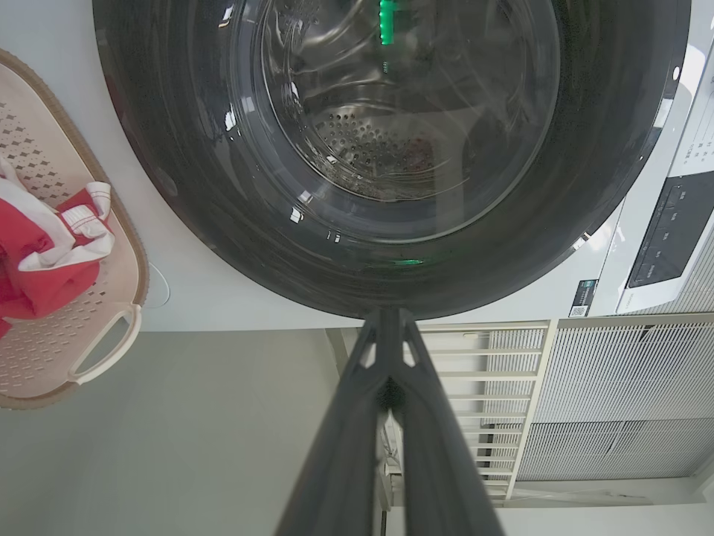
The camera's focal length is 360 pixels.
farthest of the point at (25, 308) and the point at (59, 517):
point at (59, 517)
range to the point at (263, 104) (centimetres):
37
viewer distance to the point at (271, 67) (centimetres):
35
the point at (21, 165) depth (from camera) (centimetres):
39
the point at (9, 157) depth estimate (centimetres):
39
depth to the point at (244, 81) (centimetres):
36
